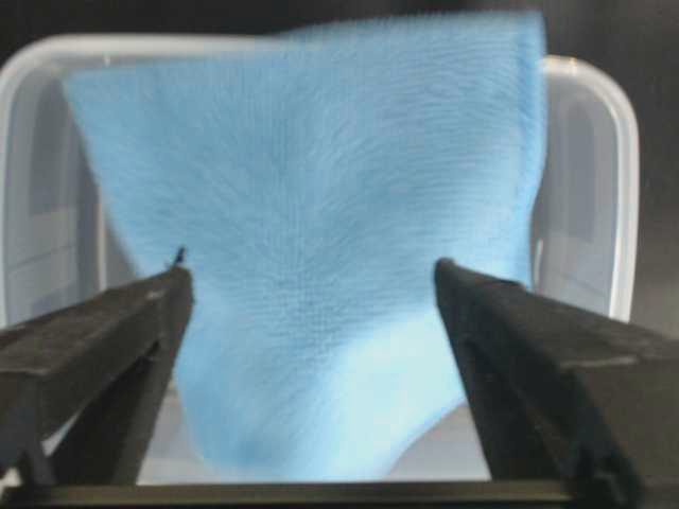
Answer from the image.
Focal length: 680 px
Please report the distance between the lens and point (105, 237). About 0.294 metres.
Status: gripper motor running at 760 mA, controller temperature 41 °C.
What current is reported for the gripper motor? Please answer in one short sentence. The gripper motor is reported to be running at 760 mA.
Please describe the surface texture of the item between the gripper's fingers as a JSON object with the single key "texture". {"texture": "finely ribbed"}
quick q: the container located at (593, 81) farther from cam than point (655, 167)? Nope.
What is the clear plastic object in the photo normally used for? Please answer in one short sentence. It is normally used for holding or storing items.
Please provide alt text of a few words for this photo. Gripper above fabric and a bin
Less than 0.5 metres between the lens and point (650, 290)? Yep.
